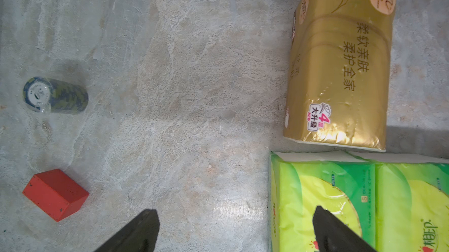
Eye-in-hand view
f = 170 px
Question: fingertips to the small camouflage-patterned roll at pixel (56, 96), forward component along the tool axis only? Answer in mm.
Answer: 124 mm.

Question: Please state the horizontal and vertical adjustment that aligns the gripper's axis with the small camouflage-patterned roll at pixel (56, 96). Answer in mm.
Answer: Aligning the claw with the small camouflage-patterned roll at pixel (56, 96) in the tool frame takes 210 mm to the left and 20 mm up.

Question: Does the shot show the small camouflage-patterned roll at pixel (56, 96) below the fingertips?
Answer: No.

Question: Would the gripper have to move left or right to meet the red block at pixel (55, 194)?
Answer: I'm going with left.

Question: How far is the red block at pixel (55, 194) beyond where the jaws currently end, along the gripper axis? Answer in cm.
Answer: The red block at pixel (55, 194) is 8 cm ahead.

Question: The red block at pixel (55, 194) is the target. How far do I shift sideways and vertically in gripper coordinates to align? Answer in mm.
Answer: The sideways and vertical offset from the gripper's axis to the red block at pixel (55, 194) is 224 mm to the left and 85 mm down.

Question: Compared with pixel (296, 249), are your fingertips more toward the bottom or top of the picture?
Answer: The fingertips are closer to the top edge than pixel (296, 249).

